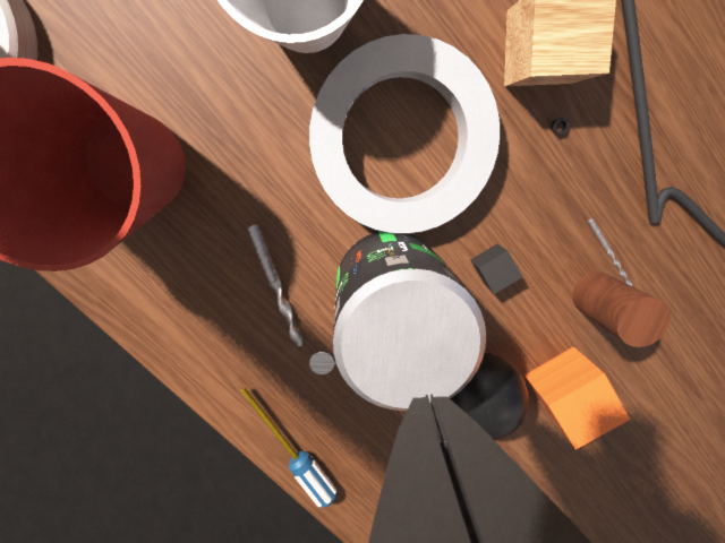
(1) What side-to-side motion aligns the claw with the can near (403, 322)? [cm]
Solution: Left: 0.2 cm
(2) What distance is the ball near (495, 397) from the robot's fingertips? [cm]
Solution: 15.7 cm
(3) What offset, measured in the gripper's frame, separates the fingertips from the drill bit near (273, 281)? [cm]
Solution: Left: 8.1 cm / up: 0.1 cm / forward: 16.8 cm
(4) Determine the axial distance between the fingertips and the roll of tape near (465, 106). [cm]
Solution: 15.2 cm
